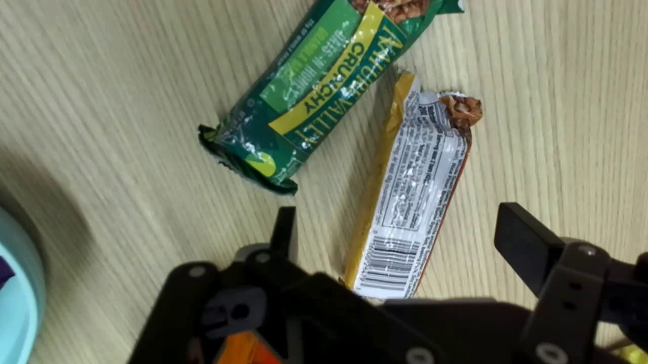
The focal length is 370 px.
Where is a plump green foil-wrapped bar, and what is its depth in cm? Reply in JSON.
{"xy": [314, 96], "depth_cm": 15.7}
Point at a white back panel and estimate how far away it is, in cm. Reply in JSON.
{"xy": [414, 186], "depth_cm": 17.7}
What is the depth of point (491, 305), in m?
0.10
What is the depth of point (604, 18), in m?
0.18
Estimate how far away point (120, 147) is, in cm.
18.1
